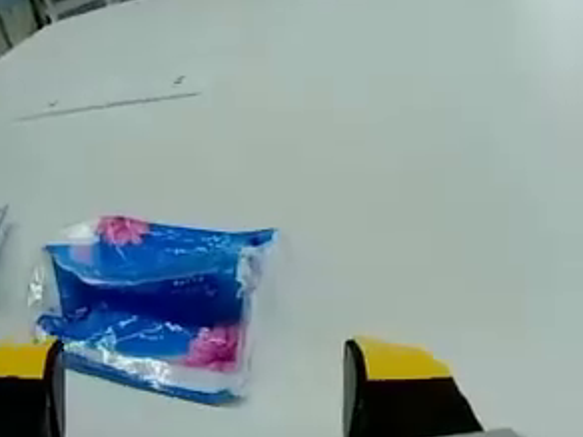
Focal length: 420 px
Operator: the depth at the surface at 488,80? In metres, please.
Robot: 0.347 metres.
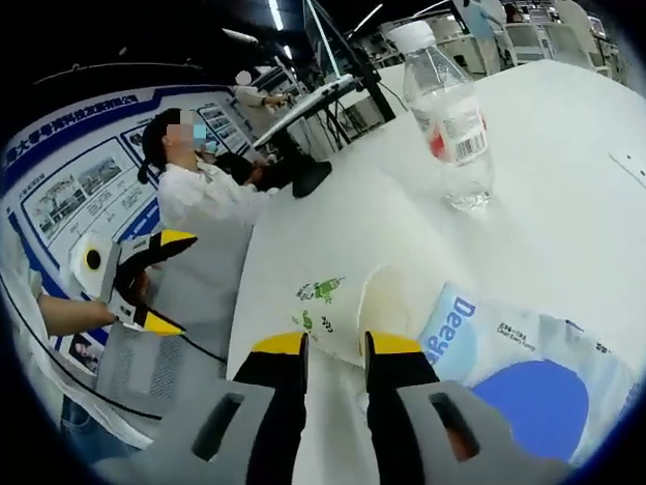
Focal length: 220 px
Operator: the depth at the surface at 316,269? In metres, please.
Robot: 0.262 metres.
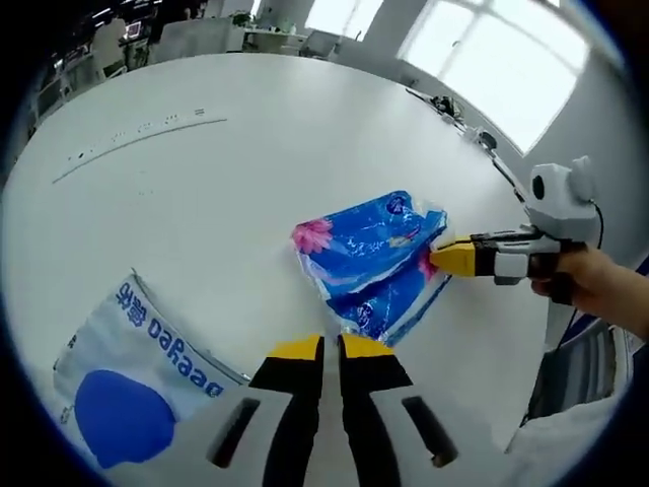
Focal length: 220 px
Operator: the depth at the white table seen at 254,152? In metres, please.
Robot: 0.205 metres.
